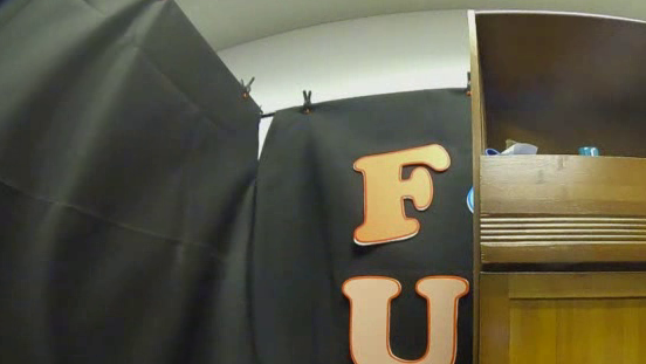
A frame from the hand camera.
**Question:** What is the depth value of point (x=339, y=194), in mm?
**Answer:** Close to 1110 millimetres.

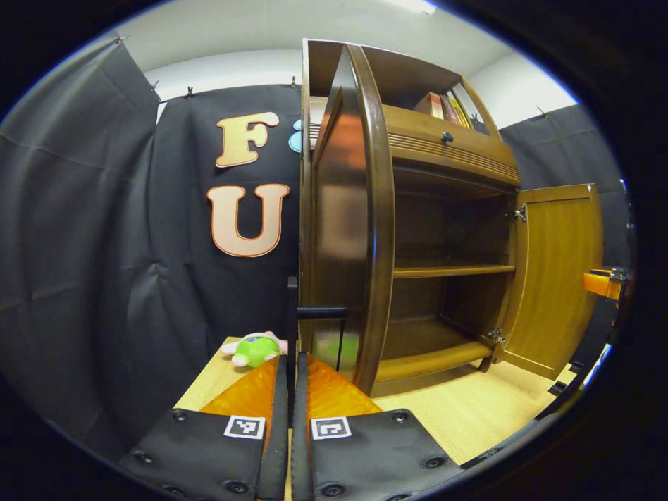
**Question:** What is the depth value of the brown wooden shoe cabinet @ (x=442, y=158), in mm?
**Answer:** Close to 394 millimetres.

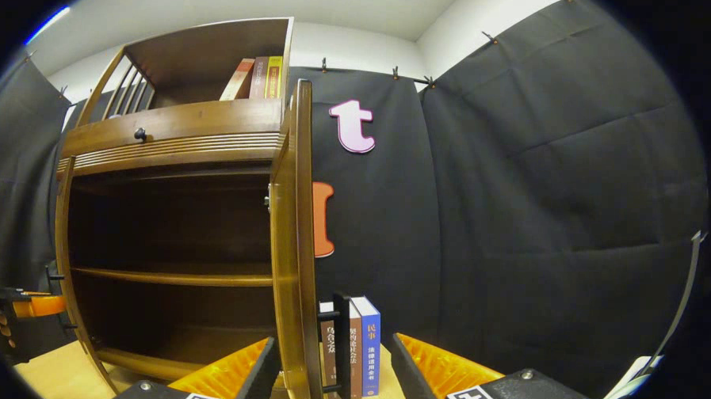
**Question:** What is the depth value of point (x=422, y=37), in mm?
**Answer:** Close to 2022 millimetres.

